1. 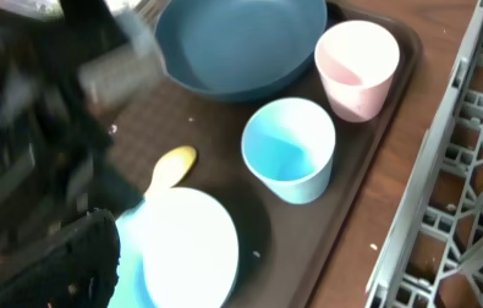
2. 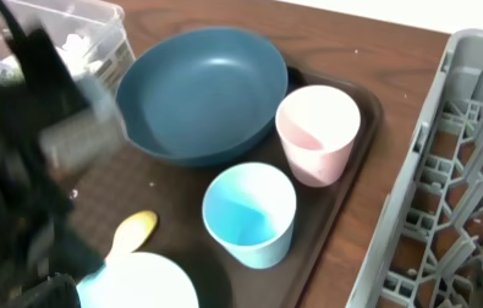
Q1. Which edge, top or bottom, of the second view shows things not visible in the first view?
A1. top

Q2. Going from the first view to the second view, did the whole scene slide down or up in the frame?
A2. down

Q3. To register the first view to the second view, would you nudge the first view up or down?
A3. down

